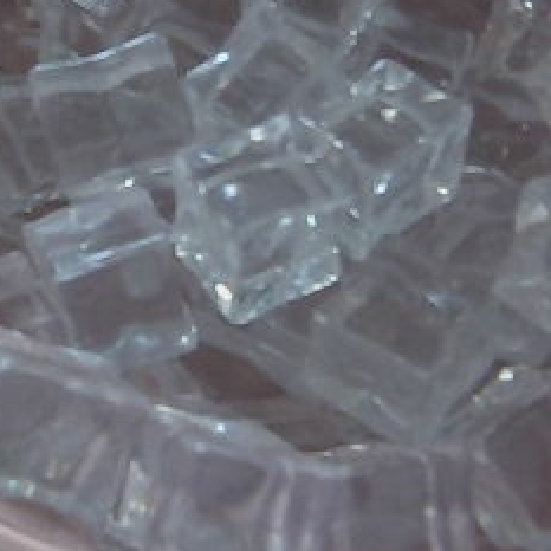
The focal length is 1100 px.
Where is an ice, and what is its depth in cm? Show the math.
Location: (100, 249)
Opposite edges: (87, 201), (130, 365)
Apparent span = sqrt((130 - 87)^2 + (365 - 201)^2) = 170 px
Real span: about 2.8 cm
Depth = focal length * real span / apparent span = 1100 * 2.8 / 170 = 18.1 cm
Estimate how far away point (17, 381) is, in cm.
15.3
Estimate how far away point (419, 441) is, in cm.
16.7
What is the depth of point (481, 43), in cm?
20.3
